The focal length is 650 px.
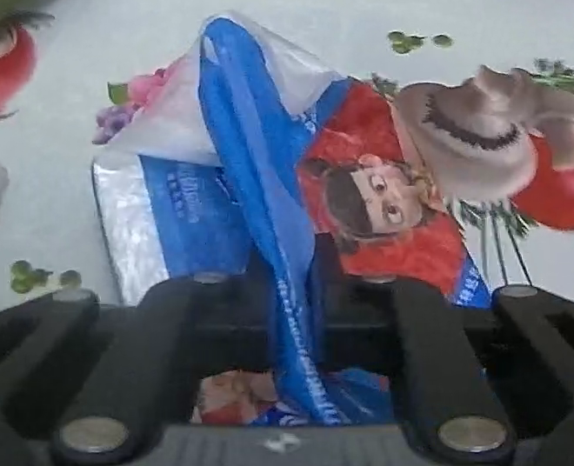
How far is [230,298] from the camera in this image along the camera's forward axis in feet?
0.363

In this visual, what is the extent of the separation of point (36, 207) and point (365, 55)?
0.461 ft

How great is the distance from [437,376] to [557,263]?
148 mm

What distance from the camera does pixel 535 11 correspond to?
0.257 metres

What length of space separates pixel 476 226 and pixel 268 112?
91 mm

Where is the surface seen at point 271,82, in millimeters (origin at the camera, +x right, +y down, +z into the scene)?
(-4, -40, 170)

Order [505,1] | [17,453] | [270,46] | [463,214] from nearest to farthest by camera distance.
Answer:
1. [17,453]
2. [270,46]
3. [463,214]
4. [505,1]

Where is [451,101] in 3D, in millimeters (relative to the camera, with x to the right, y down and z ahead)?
(63, -49, 239)

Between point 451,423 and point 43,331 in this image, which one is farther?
point 43,331

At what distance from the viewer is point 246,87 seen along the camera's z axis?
166mm

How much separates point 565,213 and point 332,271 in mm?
129

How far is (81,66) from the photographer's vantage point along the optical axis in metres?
0.253

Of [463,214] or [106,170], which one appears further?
[463,214]

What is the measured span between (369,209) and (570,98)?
0.418 feet

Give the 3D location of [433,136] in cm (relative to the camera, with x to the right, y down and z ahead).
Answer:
(5.4, -3.5, 23.2)

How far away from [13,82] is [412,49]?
0.549ft

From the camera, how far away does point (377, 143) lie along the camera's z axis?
0.565 feet

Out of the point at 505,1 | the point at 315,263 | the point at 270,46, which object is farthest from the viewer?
the point at 505,1

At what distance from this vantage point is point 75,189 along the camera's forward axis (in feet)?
0.745

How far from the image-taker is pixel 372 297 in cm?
10.8

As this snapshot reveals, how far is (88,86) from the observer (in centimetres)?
24.8

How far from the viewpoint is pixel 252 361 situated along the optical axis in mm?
103

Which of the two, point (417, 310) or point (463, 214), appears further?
point (463, 214)
